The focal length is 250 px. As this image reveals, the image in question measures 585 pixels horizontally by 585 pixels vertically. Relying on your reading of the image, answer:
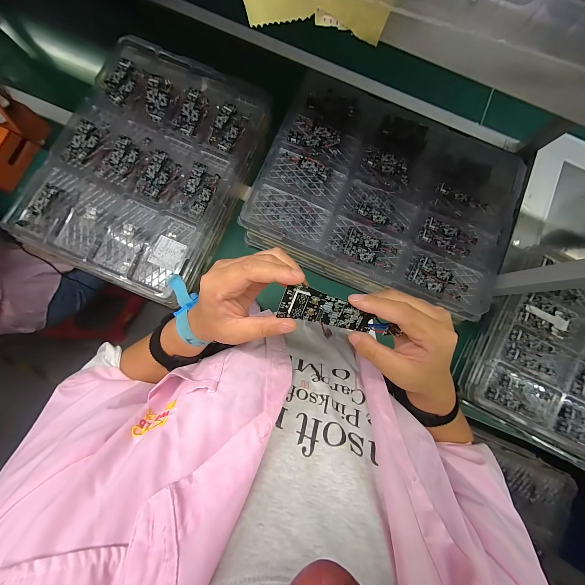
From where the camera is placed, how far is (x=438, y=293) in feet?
1.75

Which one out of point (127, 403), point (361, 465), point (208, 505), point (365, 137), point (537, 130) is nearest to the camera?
point (208, 505)

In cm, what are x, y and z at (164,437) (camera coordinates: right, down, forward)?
(-9.9, 11.2, 19.2)

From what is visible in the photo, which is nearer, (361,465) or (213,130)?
(361,465)

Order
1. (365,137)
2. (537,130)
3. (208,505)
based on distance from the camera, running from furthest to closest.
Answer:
(537,130), (365,137), (208,505)

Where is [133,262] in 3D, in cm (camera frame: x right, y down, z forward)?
(-35.9, -6.7, 56.2)

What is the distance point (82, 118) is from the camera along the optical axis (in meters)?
0.60

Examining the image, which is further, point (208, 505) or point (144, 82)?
point (144, 82)

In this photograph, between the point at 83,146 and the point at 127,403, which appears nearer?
the point at 127,403

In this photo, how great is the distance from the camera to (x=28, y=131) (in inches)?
25.15

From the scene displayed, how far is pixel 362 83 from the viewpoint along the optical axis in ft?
2.55

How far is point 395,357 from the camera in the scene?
0.20 metres

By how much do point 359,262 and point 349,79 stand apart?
0.65 meters

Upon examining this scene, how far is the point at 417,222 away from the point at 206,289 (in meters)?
0.53

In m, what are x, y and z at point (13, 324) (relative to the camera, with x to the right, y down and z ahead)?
(-0.854, 0.098, 0.762)

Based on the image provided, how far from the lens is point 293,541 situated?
0.17 metres

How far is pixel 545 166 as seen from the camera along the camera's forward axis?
718mm

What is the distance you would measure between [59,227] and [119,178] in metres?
0.18

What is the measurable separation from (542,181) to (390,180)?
1.700ft

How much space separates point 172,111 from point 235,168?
0.695 feet

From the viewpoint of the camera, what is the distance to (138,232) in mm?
575

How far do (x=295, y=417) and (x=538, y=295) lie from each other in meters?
0.69

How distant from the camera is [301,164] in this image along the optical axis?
22.04 inches
